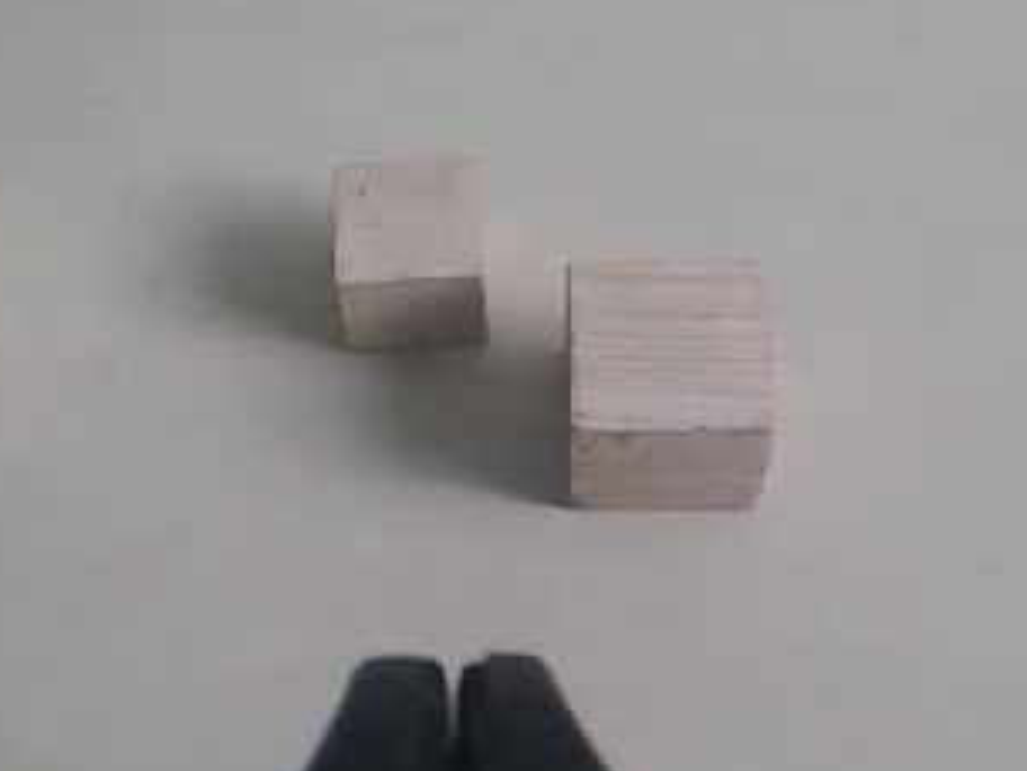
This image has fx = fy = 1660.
Teleop here, how wide is the small wood cube at pixel (410, 214) so I can set the jaws (cm)?
Answer:
Something like 4.0 cm.
Estimate the camera's range to the small wood cube at pixel (410, 214). Answer in cm.
Answer:
Somewhere near 45.1 cm.
